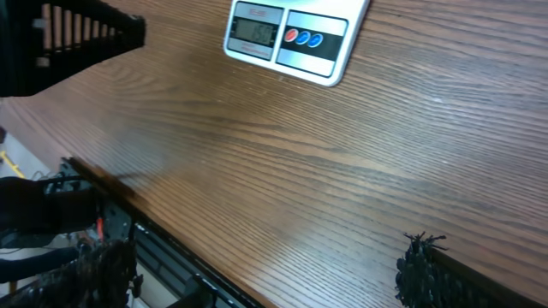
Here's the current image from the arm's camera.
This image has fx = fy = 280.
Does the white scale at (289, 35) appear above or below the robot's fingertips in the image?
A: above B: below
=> A: above
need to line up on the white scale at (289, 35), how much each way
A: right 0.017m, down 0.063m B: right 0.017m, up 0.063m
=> B: right 0.017m, up 0.063m
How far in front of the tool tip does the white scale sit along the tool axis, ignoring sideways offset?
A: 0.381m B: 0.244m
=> B: 0.244m
